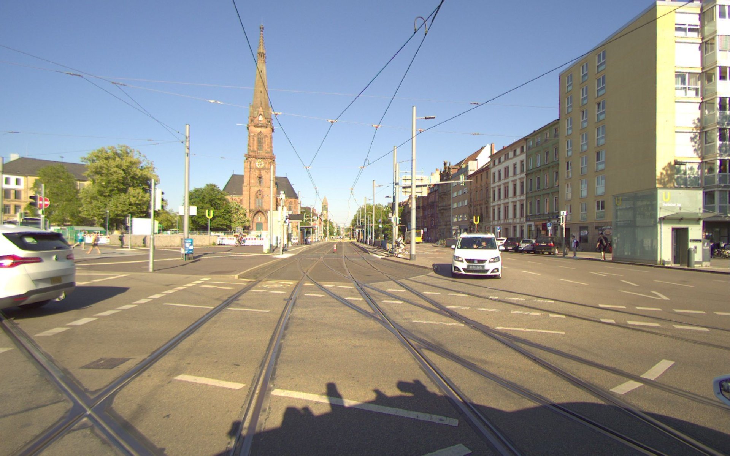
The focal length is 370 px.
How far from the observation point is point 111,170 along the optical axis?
258ft

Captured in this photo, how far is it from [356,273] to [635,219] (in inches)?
728

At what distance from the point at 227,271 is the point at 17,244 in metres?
8.60

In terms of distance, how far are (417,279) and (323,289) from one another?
3855 millimetres

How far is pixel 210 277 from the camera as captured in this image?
42.7 ft

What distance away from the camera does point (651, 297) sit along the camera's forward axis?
9169mm

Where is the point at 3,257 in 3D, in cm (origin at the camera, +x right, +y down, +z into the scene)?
(-592, 42, 608)

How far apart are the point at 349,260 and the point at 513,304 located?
15.6 m

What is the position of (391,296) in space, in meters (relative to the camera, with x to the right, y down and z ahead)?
(0.59, 1.54, 9.14)

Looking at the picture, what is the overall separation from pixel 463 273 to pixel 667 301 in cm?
706

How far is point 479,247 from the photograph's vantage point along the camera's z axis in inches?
567

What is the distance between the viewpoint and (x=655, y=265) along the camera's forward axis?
18676 millimetres

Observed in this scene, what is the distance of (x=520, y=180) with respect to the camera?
61.0 m

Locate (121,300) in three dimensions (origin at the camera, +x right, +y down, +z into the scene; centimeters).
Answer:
(-569, 154, 866)

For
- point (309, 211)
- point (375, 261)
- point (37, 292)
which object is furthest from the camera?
point (309, 211)

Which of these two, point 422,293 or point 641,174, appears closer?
point 422,293

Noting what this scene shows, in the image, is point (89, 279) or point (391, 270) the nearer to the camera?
point (89, 279)

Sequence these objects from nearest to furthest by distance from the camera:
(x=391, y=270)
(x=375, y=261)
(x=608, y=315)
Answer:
(x=608, y=315) → (x=391, y=270) → (x=375, y=261)

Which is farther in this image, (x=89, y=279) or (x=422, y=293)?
(x=422, y=293)

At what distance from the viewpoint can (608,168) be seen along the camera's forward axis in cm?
4060

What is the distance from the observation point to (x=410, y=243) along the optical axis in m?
22.7

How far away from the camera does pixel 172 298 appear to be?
29.4ft

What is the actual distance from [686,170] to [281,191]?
37.6 m
